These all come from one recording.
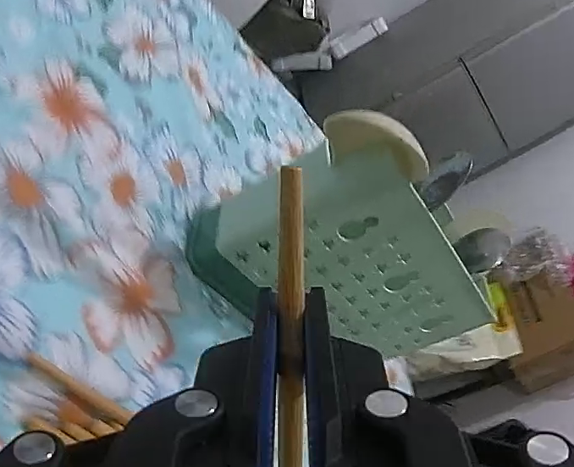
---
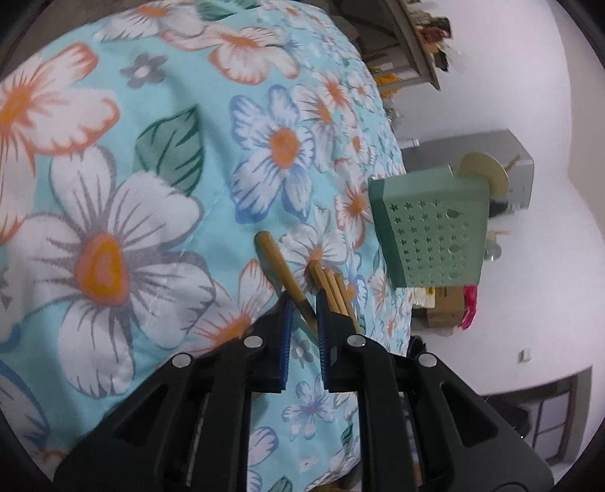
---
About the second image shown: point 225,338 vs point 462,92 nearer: point 225,338
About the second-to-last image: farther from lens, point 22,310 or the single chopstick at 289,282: point 22,310
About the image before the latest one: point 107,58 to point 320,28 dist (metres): 1.96
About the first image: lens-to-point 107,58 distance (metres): 0.30
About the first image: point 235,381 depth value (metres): 0.09
